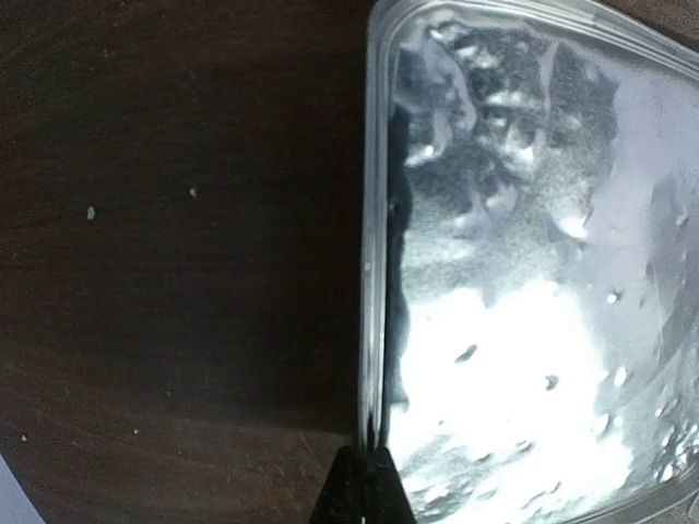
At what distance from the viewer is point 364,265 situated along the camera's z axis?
8.9 centimetres

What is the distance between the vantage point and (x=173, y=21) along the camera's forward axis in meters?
0.07

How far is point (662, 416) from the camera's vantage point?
0.352 feet

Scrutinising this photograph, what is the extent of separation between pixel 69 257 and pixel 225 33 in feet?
0.26

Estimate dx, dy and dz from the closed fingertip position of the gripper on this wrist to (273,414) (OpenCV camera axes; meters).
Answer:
(-0.026, -0.011, 0.008)

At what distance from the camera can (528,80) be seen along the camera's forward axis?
0.08 meters

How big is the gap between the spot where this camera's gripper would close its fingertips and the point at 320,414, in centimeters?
1.9

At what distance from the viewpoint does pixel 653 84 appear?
0.07 meters

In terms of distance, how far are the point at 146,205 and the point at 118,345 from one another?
45 mm

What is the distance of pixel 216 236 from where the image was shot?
0.09 m

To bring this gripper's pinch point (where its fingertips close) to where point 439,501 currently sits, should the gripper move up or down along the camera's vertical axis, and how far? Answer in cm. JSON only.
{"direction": "down", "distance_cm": 2.7}

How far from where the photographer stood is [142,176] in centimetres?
8.2

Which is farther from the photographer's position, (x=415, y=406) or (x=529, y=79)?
(x=415, y=406)

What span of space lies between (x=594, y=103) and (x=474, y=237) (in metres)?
0.05

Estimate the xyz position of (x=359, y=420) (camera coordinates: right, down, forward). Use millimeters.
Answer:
(0, 43, 100)

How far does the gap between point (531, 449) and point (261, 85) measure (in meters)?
0.14

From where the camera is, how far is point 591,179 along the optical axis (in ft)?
0.27

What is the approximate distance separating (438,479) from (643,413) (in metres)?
0.09

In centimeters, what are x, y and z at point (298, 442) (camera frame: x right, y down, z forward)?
(-1.9, 5.3, 10.4)

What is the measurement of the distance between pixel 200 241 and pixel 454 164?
0.07 m

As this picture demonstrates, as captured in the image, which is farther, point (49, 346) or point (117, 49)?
point (49, 346)

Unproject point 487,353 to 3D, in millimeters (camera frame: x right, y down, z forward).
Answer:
(35, 22, 93)

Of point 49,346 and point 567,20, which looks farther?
point 49,346

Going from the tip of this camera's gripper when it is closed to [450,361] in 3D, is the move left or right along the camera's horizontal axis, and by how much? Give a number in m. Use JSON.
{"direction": "right", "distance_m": 0.023}

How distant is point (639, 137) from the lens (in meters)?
0.08
